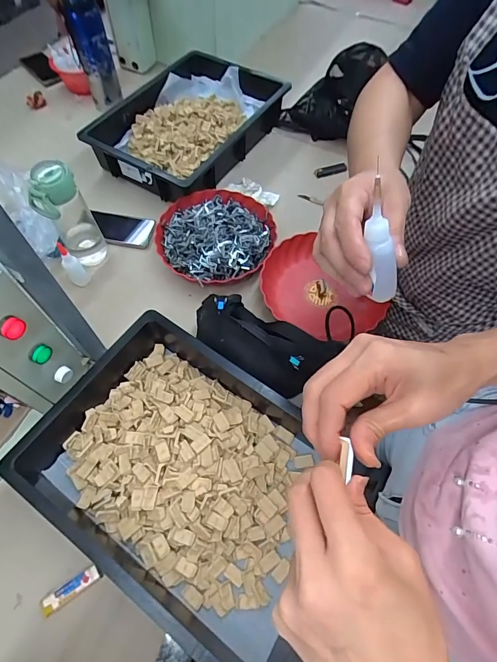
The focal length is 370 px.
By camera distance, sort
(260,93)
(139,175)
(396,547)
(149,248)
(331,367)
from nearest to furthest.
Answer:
(396,547)
(331,367)
(149,248)
(139,175)
(260,93)

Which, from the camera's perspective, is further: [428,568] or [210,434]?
[210,434]

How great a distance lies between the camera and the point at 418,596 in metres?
0.181

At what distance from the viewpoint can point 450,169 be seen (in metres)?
0.472

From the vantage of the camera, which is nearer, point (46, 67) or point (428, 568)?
point (428, 568)

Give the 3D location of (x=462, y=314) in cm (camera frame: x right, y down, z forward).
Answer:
(33.7, -2.6, 58.9)

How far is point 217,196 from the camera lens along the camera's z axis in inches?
32.98

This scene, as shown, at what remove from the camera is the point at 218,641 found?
474 millimetres

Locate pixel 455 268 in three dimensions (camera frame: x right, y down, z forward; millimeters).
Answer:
(288, -87, 521)

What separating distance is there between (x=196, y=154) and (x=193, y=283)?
369 millimetres

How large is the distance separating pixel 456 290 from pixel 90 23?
1071 millimetres

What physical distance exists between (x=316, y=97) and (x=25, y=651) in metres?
1.243

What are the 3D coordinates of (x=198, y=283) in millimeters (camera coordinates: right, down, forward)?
(-99, -93, 736)

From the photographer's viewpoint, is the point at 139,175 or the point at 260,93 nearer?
the point at 139,175

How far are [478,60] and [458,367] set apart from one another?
0.359m

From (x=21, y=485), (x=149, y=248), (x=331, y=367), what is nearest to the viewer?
(x=331, y=367)

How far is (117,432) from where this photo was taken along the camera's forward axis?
585 mm

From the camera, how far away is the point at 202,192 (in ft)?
2.728

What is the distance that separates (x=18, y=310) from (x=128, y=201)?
636 mm

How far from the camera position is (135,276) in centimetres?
77.5

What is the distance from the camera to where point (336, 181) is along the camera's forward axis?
94.8 cm

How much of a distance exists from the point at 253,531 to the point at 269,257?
0.481 metres

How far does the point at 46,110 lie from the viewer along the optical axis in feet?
3.664
